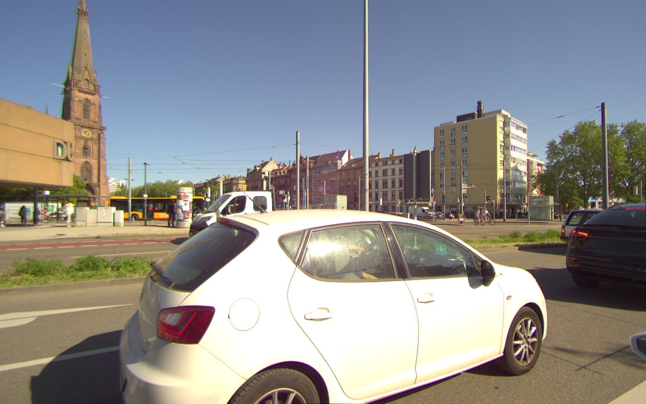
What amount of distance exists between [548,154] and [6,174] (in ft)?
295

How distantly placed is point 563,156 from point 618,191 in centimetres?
1208

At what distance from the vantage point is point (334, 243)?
3173 mm

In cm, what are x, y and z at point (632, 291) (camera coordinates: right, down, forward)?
(542, 147, 586)

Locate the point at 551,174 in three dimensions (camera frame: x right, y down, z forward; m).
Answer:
(50.45, -6.33, 74.02)

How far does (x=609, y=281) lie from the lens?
6320 millimetres

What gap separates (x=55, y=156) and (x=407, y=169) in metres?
25.2

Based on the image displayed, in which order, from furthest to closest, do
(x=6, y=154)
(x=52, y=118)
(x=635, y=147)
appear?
(x=635, y=147)
(x=52, y=118)
(x=6, y=154)

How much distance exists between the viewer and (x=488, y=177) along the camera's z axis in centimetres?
7667

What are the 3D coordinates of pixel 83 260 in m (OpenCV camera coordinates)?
(-5.42, 1.21, 7.43)

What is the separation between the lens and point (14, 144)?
67.5ft

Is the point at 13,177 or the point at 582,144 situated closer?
the point at 13,177

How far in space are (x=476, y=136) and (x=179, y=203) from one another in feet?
242

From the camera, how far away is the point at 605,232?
18.3ft

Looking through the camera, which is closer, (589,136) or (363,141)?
(363,141)

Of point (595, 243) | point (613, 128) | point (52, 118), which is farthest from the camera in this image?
point (613, 128)

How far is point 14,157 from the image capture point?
67.7 ft

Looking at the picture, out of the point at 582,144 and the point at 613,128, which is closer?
the point at 582,144

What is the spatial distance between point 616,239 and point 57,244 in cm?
1591

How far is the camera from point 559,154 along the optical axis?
74617 mm

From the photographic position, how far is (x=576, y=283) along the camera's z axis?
20.8ft

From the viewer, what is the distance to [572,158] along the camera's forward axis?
2812 inches

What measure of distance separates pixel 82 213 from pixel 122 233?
10.6 m
